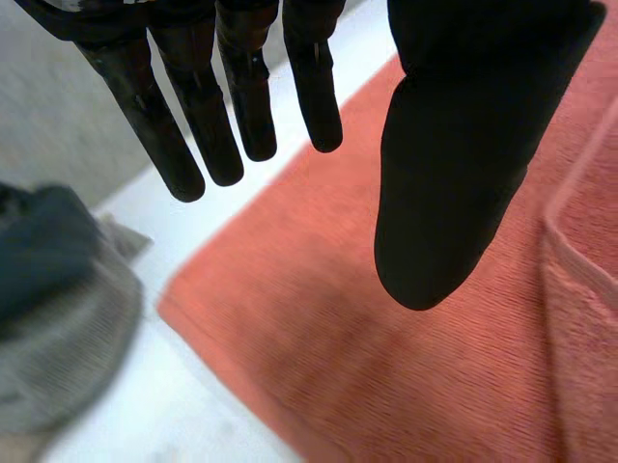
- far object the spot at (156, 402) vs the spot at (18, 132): The spot at (18, 132).
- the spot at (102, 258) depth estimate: 13 in.
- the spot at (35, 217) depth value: 12 in.
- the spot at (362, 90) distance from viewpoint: 19 in.
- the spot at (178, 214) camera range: 19 in.
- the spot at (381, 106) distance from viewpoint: 16 in.
